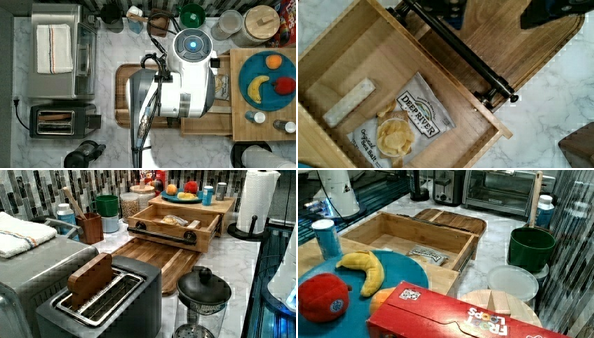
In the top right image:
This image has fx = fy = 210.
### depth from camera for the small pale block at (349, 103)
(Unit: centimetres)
Its depth is about 41.9 cm.

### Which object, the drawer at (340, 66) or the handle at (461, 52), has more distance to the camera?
The drawer is further.

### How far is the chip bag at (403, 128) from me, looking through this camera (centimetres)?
Close to 39.9 cm.

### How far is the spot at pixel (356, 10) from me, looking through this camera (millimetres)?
Approximately 400 mm.

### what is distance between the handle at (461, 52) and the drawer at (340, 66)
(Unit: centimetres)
Close to 26.7 cm.

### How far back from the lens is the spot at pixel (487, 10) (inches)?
The depth is 18.2 in.

